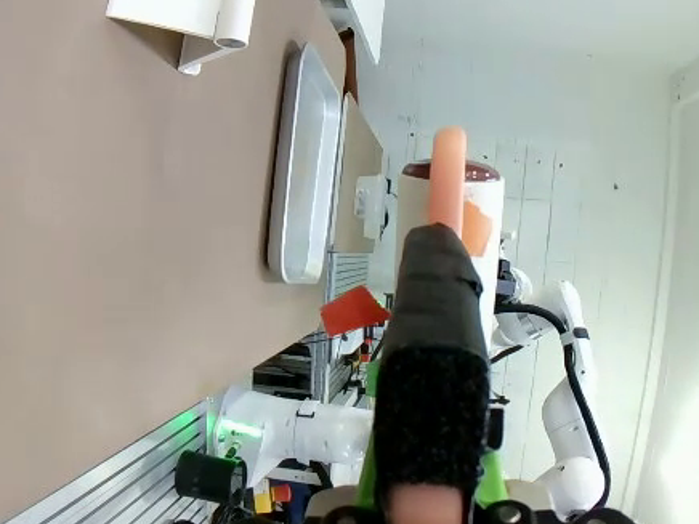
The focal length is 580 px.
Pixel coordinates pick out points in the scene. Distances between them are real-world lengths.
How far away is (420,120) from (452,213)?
14.550 ft

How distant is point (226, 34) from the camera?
1.331ft

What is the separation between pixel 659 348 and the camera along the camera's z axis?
383.1 cm

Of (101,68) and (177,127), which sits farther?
(177,127)

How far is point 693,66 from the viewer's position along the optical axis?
3.46 meters

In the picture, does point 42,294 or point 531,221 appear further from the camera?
point 531,221

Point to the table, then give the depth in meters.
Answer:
(16, 189), 0.307 meters

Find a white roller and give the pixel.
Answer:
[411,209]

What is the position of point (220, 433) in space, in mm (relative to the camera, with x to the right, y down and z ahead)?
(-235, 308, 1005)

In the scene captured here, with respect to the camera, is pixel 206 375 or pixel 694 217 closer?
pixel 206 375

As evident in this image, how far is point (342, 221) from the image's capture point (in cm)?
239.0

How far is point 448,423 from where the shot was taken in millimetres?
92

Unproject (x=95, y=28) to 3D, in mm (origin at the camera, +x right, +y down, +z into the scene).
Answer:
(-179, -162, 358)

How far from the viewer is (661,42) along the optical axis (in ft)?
10.78

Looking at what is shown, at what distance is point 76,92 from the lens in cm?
35.3

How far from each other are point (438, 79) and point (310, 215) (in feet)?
12.02

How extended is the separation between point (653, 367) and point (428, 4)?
3.12m

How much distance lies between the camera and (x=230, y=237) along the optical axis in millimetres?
678

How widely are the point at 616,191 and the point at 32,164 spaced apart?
434.8 centimetres
